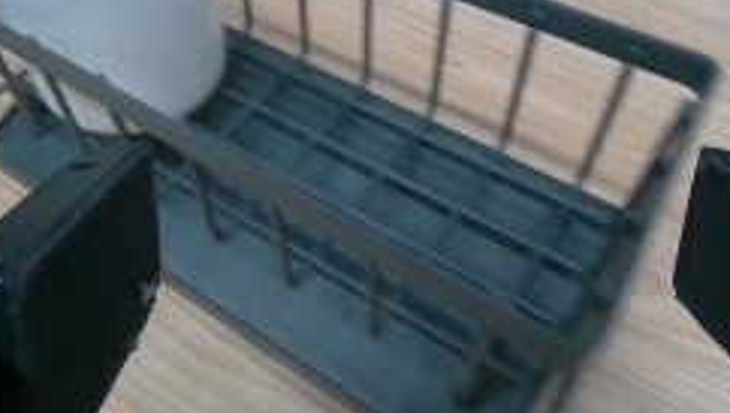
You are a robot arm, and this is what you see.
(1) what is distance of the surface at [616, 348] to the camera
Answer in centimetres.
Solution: 22.7 centimetres
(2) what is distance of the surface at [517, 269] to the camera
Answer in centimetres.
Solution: 20.6 centimetres
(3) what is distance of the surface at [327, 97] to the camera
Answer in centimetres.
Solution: 23.7 centimetres
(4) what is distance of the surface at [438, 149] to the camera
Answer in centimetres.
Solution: 22.5 centimetres
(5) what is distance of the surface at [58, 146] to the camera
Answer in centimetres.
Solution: 25.2 centimetres
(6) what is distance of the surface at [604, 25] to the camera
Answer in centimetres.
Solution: 16.8 centimetres
